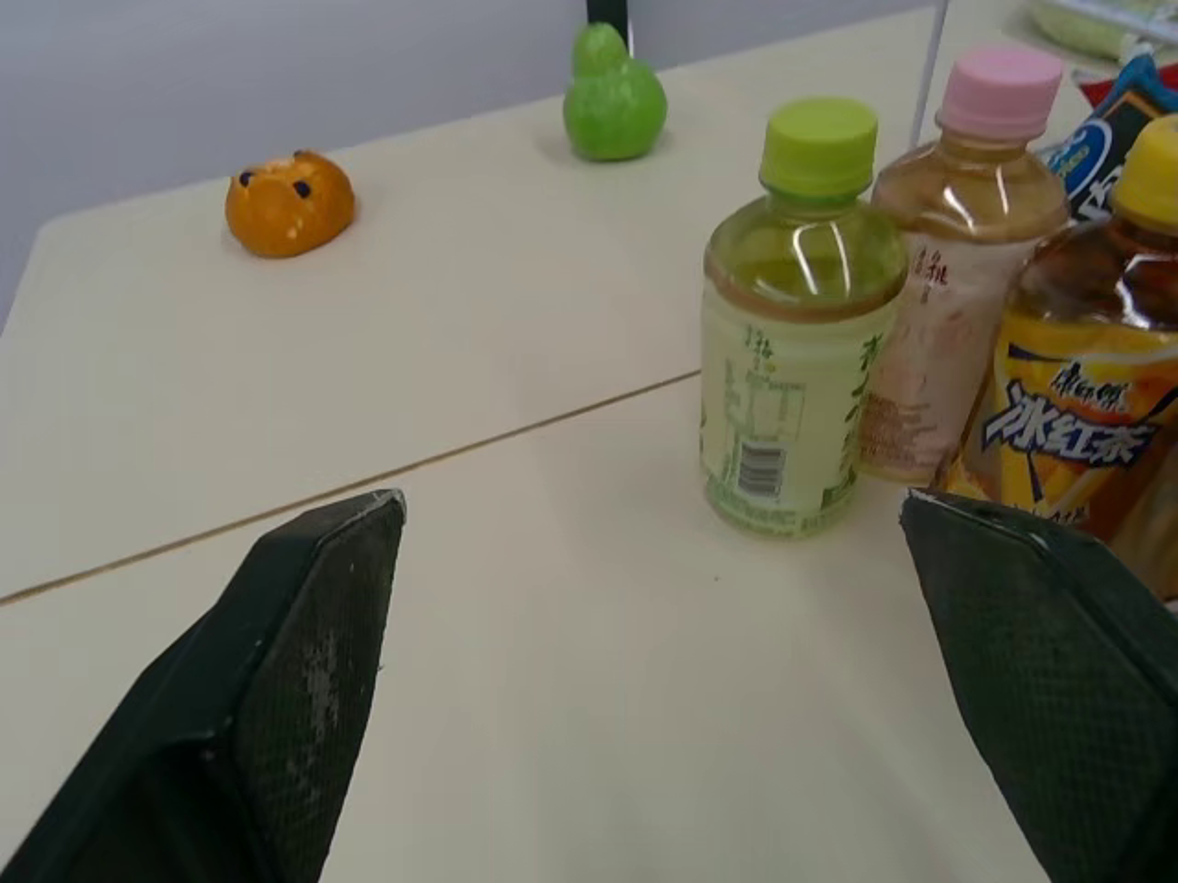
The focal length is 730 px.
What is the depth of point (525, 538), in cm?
28.9
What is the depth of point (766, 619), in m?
0.25
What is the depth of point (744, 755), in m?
0.22
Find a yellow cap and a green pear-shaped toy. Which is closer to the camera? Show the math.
Yellow cap: at (1147, 192), depth ~ 17.3 cm
Green pear-shaped toy: at (615, 100), depth ~ 49.3 cm
Depths: 17.3 < 49.3
Closer to the camera: yellow cap
